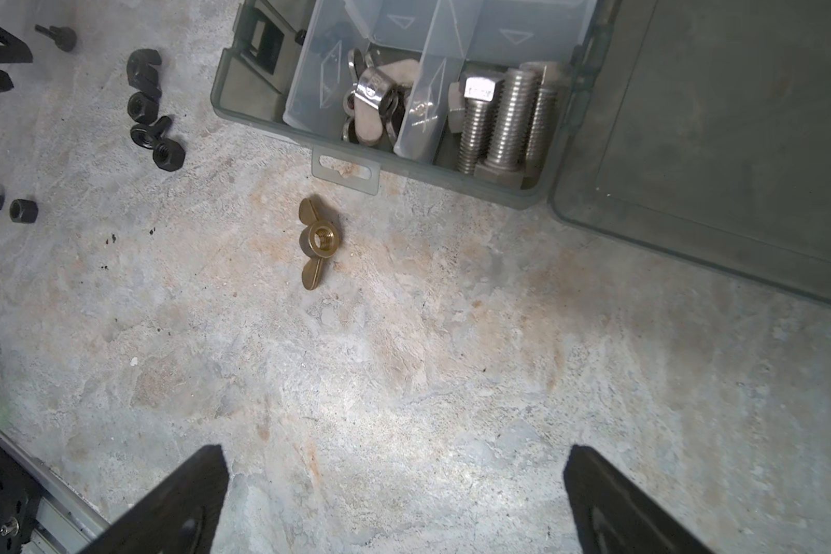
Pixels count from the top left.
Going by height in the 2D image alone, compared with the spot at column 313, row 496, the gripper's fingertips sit higher.
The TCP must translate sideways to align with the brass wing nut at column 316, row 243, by 5 centimetres to the left.
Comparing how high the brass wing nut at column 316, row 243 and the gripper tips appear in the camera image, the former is higher.
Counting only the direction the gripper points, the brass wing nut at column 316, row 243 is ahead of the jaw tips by 16 centimetres.
